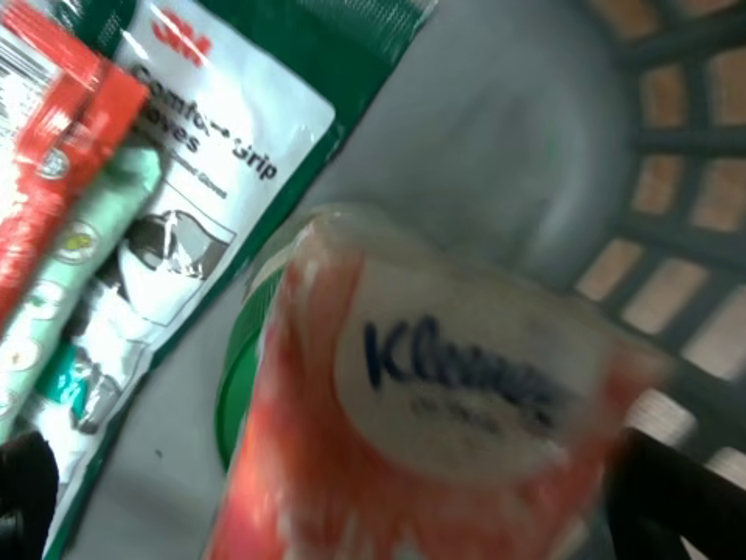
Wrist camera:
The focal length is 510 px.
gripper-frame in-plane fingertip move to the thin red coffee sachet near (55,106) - 65 mm to the left and 58 mm up
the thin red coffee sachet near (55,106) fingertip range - 100 mm
